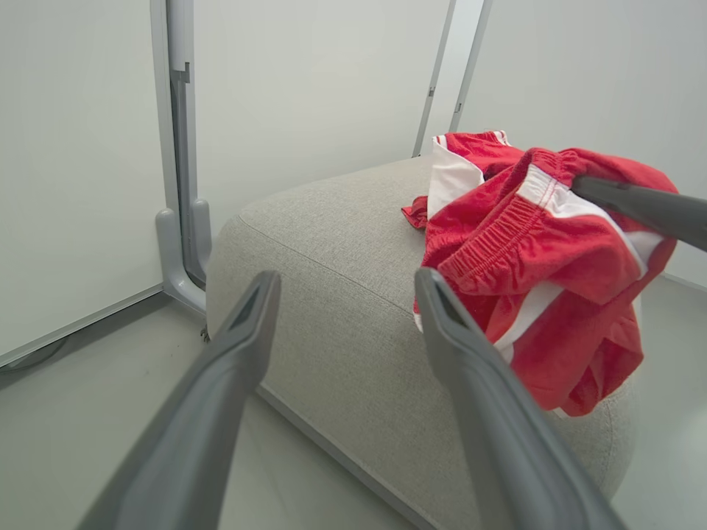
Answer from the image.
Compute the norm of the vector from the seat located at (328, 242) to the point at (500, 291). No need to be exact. roughly 27 cm
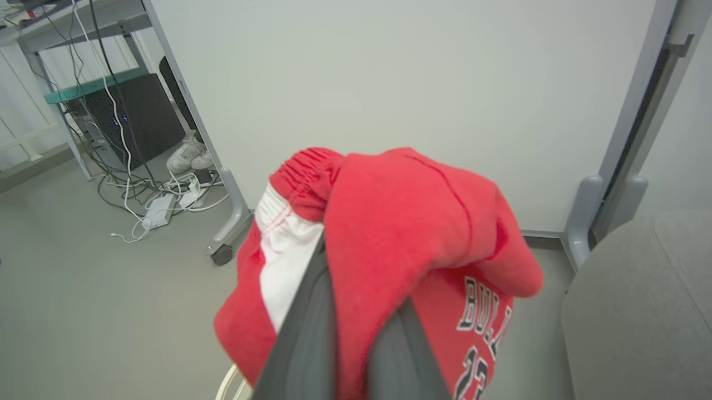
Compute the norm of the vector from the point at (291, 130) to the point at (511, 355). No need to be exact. roughly 69 cm
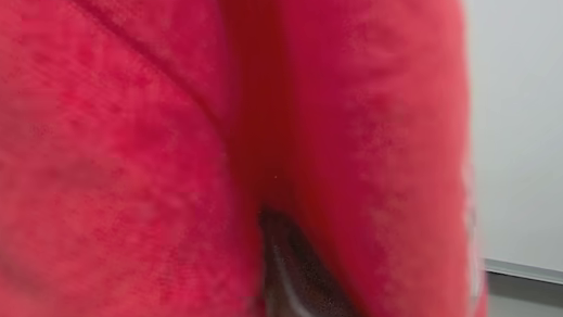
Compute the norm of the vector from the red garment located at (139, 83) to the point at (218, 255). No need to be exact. roughly 3 cm
